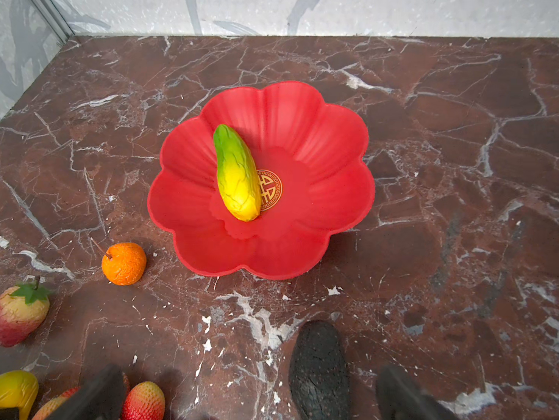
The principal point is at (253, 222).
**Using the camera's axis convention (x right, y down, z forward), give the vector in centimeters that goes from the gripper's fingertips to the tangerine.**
[-13.8, -0.9, 19.5]

